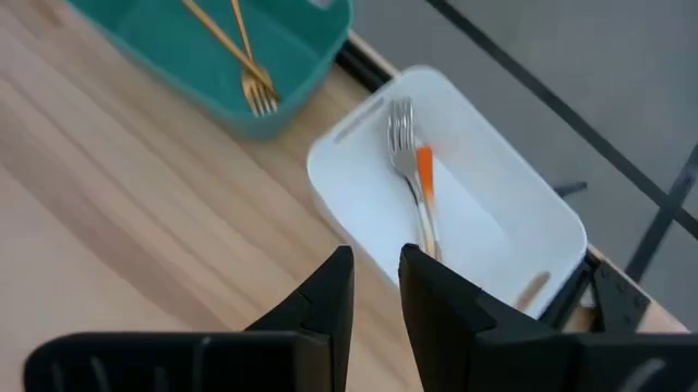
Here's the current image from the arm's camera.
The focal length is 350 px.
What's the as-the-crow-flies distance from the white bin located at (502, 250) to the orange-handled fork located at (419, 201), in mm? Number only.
89
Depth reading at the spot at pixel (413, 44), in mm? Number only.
1364
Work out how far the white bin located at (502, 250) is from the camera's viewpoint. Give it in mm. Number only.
324
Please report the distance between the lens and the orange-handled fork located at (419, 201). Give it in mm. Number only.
324
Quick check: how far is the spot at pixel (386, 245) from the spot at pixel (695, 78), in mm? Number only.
2114
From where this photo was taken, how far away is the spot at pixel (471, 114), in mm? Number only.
279
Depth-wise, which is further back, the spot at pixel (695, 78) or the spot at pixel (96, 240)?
spot at pixel (695, 78)
